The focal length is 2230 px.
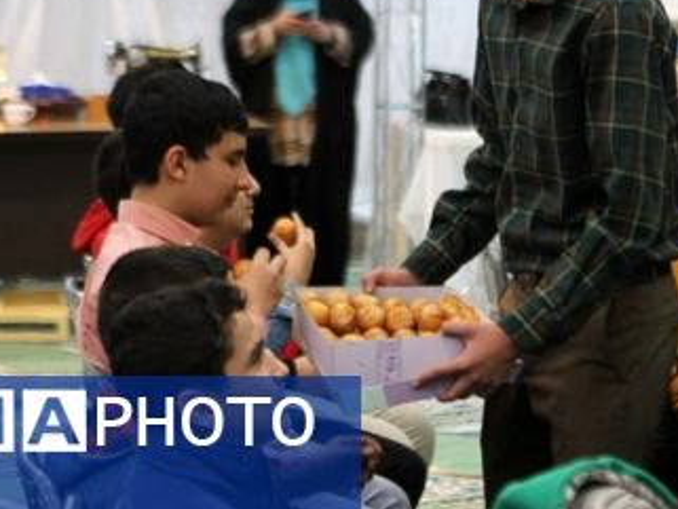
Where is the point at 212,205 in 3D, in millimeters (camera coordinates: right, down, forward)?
(-228, -88, 4030)

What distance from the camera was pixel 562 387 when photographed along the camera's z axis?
3505 millimetres

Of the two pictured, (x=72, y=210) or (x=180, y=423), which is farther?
(x=72, y=210)

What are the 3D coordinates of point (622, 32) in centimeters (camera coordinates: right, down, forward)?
(42, -33, 329)

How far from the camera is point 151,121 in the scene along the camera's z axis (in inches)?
157

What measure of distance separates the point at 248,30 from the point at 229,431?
18.9 feet

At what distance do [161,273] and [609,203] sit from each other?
2.23 feet

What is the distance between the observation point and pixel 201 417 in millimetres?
2972

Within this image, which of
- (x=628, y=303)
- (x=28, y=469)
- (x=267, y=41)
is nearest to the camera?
(x=28, y=469)

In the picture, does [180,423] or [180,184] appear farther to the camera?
[180,184]

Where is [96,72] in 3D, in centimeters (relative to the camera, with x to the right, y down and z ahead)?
(-123, -92, 1134)

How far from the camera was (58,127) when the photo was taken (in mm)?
9214

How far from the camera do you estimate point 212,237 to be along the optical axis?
4054mm

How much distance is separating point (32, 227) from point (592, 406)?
19.7 feet

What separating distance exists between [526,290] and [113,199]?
5.70 feet

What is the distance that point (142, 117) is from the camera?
4.01 m

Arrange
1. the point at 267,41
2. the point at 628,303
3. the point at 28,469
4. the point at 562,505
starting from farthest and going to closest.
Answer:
the point at 267,41
the point at 628,303
the point at 28,469
the point at 562,505

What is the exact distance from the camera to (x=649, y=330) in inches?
138

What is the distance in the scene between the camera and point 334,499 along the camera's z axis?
358 cm

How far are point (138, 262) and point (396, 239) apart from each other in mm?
6046

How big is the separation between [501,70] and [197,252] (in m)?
0.56

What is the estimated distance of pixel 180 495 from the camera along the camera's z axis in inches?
111

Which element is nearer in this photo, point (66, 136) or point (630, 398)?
point (630, 398)
